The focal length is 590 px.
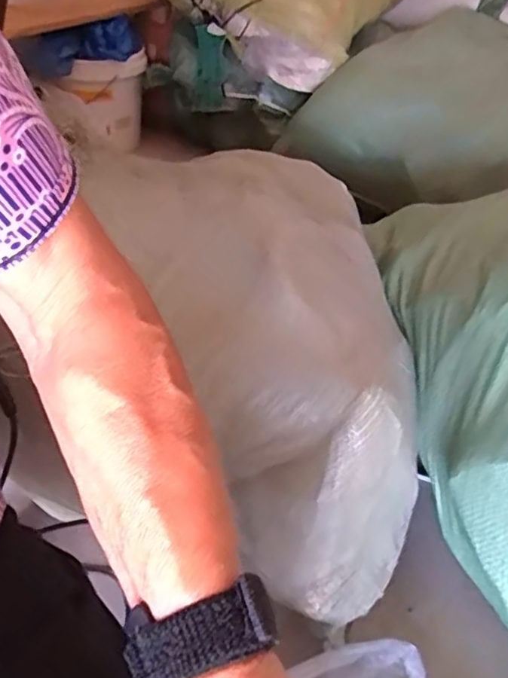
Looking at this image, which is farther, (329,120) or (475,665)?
(329,120)

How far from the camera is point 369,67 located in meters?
1.425

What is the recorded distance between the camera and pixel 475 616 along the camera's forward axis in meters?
0.717

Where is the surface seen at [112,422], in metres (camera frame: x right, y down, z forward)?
(-0.057, 0.033, 0.235)

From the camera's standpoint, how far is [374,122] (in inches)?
52.16

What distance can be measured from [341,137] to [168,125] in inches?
21.00

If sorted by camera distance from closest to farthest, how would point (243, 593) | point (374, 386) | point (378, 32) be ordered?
1. point (243, 593)
2. point (374, 386)
3. point (378, 32)

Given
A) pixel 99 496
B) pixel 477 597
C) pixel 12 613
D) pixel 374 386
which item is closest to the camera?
pixel 99 496

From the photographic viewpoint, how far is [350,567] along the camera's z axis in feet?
1.929

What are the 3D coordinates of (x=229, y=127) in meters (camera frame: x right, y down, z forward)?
(-0.066, -0.564, 1.526)

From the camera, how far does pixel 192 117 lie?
1.563 metres

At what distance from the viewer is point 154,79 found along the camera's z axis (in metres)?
1.587

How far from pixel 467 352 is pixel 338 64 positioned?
1.043 metres

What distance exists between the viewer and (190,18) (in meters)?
1.491

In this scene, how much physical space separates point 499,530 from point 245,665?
449 mm

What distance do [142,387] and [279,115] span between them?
4.410ft

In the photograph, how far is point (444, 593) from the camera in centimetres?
73.2

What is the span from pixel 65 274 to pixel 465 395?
1.681 ft

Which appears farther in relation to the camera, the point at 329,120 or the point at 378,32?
the point at 378,32

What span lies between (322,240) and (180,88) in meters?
1.102

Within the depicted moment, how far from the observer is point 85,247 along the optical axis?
0.809 ft

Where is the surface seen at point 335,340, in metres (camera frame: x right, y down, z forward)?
(0.075, 0.001, 0.557)

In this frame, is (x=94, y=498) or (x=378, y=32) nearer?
(x=94, y=498)
